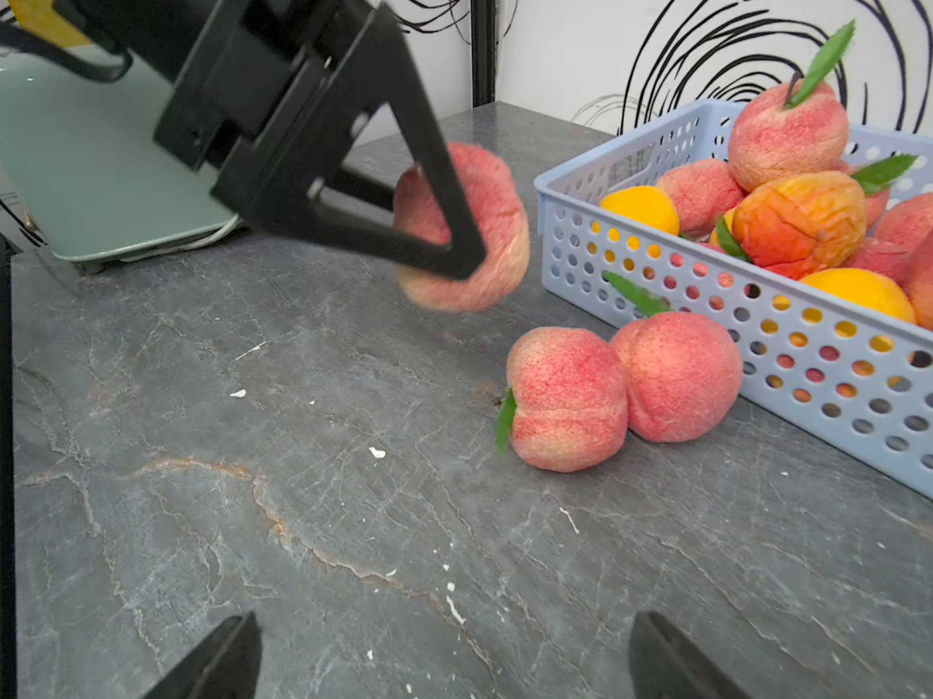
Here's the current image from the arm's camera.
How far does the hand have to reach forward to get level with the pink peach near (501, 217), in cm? 11.5 cm
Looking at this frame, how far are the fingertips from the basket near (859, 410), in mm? 258 mm
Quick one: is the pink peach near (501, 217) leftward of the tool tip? Nope
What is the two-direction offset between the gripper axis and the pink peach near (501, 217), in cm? 2.0 cm to the right and 6.3 cm up
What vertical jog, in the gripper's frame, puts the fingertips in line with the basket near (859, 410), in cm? 3.0 cm down
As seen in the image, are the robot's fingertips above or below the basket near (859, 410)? Below
